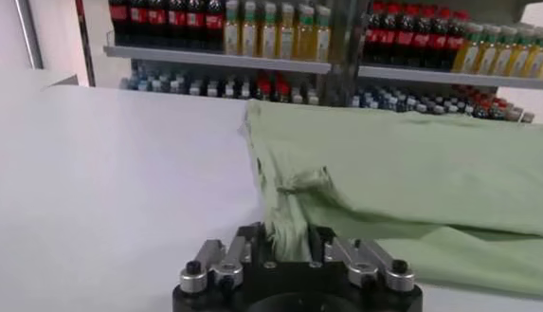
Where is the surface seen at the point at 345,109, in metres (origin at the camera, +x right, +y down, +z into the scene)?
(0.117, -0.073, 0.497)

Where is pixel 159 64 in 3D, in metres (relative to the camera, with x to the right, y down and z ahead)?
(-0.541, -0.438, 1.500)

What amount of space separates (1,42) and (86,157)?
7.064ft

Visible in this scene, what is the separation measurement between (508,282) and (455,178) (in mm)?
122

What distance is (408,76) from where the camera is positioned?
4.289ft

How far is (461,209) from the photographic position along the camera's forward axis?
28.3cm

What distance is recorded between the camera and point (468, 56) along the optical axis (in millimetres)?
1311

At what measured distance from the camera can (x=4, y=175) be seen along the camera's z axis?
0.866 feet

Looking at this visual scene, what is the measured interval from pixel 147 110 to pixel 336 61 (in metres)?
0.99

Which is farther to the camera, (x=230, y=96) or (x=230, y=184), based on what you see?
(x=230, y=96)

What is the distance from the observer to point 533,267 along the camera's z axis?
0.730 feet

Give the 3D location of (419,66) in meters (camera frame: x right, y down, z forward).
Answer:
(0.629, -0.379, 1.336)

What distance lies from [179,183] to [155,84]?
1115 millimetres

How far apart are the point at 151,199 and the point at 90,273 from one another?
0.08m

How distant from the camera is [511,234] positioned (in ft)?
0.86

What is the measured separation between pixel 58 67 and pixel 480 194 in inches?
93.46

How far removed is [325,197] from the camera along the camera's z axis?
0.904ft

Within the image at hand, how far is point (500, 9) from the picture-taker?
5.088 ft

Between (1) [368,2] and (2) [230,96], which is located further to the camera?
(2) [230,96]

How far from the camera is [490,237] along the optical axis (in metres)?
0.26

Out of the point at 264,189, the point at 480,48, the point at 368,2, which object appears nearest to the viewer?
the point at 264,189

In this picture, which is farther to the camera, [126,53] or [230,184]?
[126,53]

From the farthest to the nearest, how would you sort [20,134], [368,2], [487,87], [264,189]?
[487,87]
[368,2]
[20,134]
[264,189]
